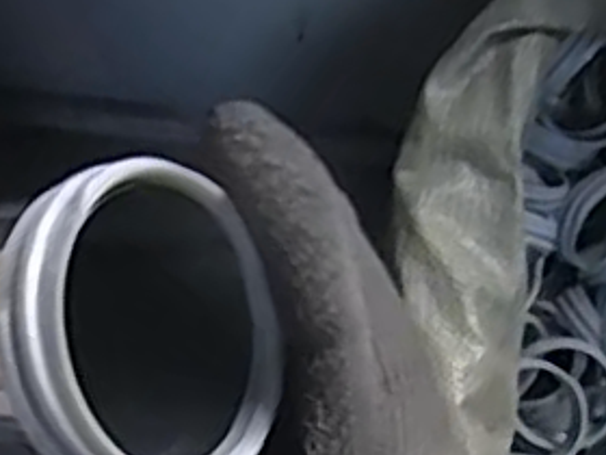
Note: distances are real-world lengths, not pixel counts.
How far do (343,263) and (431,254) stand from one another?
1.099ft

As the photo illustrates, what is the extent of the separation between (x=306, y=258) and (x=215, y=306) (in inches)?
1.27

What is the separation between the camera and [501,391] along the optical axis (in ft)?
1.80

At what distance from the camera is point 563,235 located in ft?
2.18

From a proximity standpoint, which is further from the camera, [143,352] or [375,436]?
[143,352]

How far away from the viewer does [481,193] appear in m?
0.57

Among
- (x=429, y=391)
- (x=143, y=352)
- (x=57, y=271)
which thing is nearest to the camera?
(x=57, y=271)

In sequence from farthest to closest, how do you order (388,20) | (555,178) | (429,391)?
(388,20) → (555,178) → (429,391)

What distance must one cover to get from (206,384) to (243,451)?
0.072 ft

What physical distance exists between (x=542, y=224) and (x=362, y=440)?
18.41 inches

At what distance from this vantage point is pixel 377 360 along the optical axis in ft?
0.72

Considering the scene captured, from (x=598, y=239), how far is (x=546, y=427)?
0.11m

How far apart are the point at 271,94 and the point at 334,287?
0.62 meters

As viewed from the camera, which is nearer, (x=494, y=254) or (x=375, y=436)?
(x=375, y=436)

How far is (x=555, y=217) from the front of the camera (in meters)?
0.67

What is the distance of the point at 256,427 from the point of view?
0.762 feet

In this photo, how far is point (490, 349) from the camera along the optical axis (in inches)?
21.46

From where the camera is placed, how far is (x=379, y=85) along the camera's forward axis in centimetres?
79.9

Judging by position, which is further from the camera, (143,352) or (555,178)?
(555,178)

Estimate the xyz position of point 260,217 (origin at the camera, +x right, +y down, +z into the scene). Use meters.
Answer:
(-0.008, -0.002, 0.228)

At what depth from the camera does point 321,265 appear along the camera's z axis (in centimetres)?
22.4

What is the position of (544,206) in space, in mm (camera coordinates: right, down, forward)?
(132, -11, 672)

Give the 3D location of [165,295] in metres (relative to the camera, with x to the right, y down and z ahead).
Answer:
(-0.028, 0.014, 0.250)
